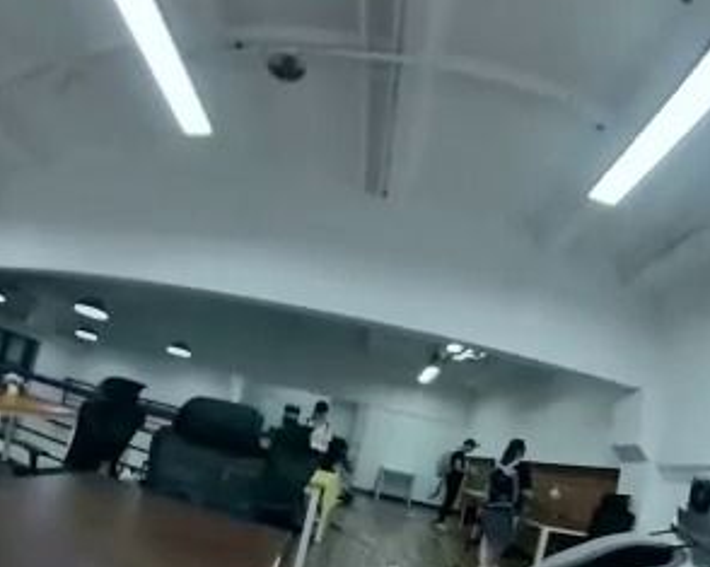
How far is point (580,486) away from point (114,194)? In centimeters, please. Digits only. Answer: 592
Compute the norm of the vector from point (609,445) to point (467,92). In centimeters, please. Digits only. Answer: 349
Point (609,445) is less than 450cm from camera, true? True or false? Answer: true
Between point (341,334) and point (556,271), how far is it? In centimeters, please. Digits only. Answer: 262
